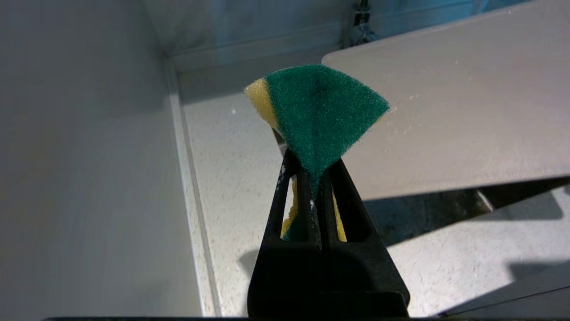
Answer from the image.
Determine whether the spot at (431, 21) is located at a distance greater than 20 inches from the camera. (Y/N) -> Y
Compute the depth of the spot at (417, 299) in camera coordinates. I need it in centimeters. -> 38.5 centimeters
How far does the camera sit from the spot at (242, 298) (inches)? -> 15.6 inches
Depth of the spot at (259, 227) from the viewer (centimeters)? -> 45.1 centimeters
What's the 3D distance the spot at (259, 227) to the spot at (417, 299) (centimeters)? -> 24.2 centimeters
